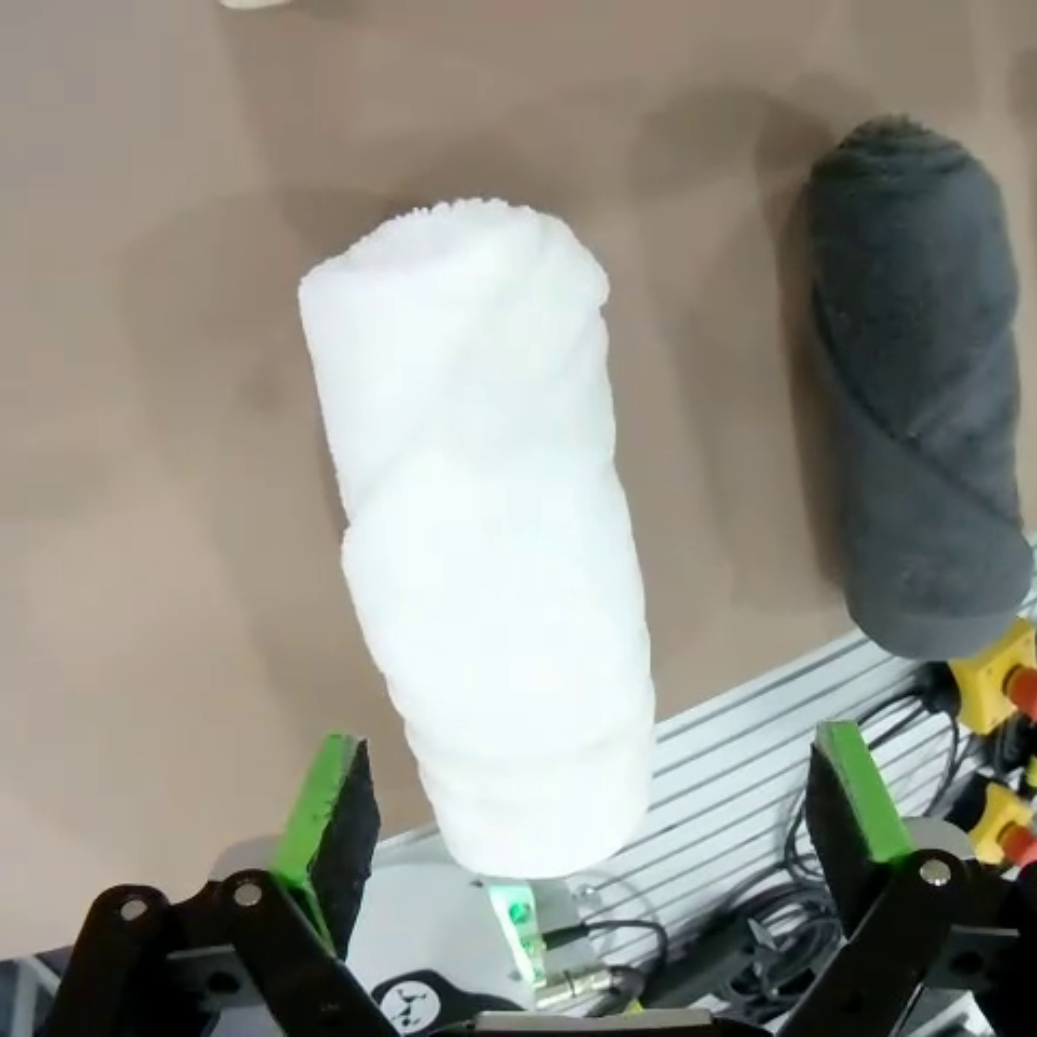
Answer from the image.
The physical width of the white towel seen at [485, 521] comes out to 8.1 cm.
